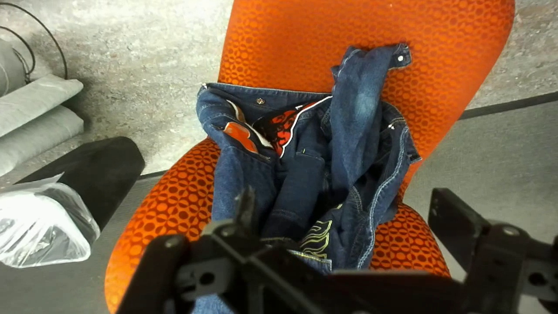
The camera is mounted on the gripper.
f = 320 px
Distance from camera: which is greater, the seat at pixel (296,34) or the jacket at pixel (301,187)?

the seat

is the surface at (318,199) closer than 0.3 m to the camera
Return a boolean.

false

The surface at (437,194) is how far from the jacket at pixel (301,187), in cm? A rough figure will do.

33 cm

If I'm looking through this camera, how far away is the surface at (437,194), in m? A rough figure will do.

0.15 m

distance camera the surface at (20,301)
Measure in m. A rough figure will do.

2.27 m

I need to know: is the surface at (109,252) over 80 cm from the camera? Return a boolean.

true

